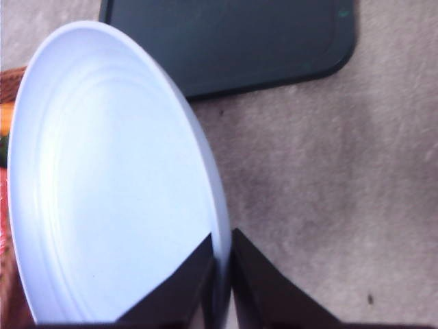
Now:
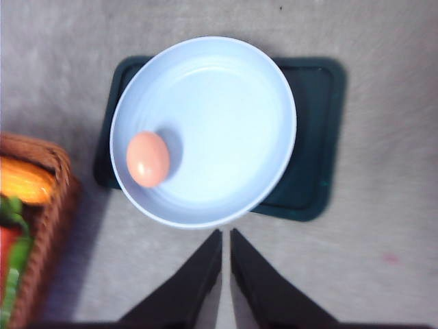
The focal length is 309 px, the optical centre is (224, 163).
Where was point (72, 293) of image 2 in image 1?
hidden
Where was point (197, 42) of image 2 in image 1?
out of view
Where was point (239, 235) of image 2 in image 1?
on the gripper
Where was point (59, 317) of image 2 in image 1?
hidden
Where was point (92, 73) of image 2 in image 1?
[88, 10]
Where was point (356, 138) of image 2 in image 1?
out of view
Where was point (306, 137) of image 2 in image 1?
out of view
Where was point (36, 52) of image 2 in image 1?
[43, 14]
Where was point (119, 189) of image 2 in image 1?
hidden
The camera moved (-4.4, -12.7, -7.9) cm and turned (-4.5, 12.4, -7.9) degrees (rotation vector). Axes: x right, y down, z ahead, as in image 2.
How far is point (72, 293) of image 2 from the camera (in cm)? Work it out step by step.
Same point in image 1: hidden, so can't triangulate
Estimated depth ≈ 35.2 cm
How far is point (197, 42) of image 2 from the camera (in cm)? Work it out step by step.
Same point in image 1: out of view, so can't triangulate
Estimated depth ≈ 32.9 cm
